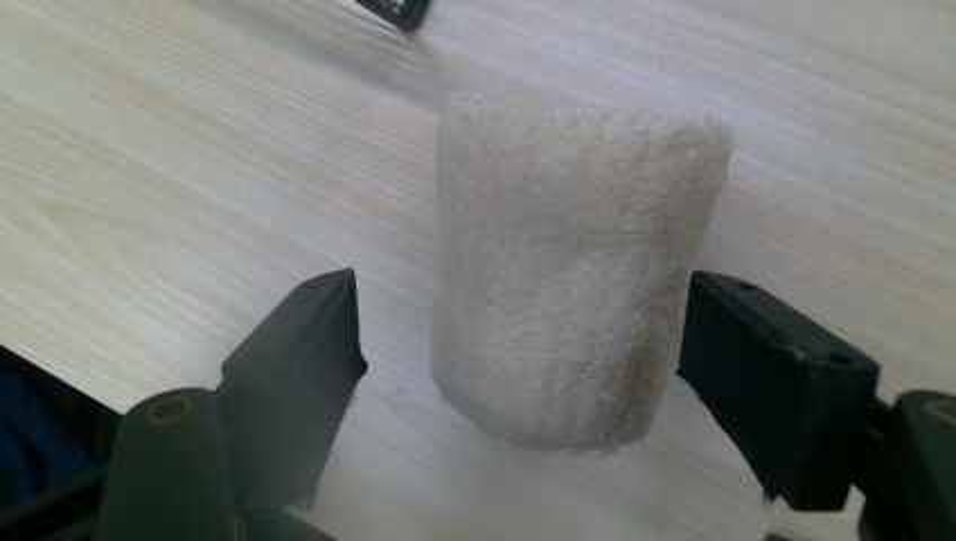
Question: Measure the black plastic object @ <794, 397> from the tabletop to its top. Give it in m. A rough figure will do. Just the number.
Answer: 0.08

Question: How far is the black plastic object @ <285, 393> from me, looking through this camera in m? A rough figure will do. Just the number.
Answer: 0.08

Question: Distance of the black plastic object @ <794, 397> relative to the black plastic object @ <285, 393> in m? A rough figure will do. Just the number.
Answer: 0.09

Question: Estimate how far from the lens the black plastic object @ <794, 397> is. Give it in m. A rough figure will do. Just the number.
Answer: 0.08

